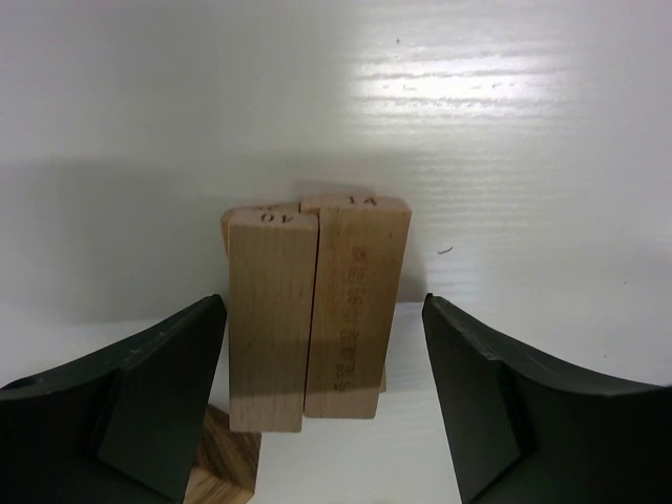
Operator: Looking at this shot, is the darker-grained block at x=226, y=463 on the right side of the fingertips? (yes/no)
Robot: no
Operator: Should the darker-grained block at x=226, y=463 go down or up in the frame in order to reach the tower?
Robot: up
